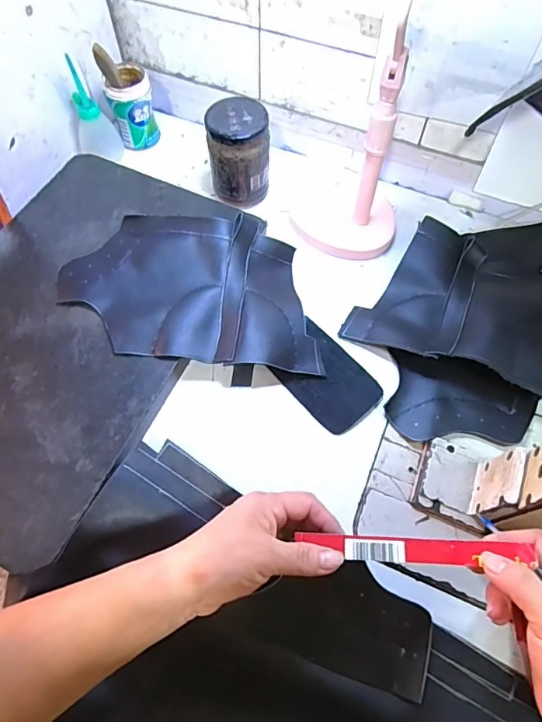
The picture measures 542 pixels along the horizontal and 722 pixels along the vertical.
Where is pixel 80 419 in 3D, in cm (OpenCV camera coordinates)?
(-16.6, 5.1, 40.2)

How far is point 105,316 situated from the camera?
1.456 feet

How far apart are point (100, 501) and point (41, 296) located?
21.7cm

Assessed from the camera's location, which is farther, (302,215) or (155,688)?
(302,215)

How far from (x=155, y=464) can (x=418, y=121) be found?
45.8cm

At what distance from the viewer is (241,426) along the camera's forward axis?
1.808 ft

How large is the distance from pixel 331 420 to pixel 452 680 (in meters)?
0.216

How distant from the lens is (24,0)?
0.438 m

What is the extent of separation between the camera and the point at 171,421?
0.522m

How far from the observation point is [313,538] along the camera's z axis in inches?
12.87

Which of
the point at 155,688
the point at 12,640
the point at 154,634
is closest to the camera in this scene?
the point at 12,640

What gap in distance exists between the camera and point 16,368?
1.393 ft

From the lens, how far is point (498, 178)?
521 mm

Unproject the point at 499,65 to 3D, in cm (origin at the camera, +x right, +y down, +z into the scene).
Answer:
(21.8, -28.1, 44.1)

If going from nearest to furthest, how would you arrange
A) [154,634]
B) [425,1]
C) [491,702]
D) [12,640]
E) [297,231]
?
1. [12,640]
2. [154,634]
3. [491,702]
4. [425,1]
5. [297,231]

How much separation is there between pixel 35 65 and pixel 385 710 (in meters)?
0.659

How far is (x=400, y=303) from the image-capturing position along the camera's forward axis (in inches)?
18.82

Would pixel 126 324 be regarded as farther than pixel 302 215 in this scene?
No

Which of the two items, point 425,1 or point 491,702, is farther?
point 425,1

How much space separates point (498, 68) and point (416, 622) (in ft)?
1.628

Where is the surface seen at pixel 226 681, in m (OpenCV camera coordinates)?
(-0.036, 0.261, 0.377)

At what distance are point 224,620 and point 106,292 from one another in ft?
1.054

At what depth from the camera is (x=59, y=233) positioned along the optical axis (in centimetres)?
49.9
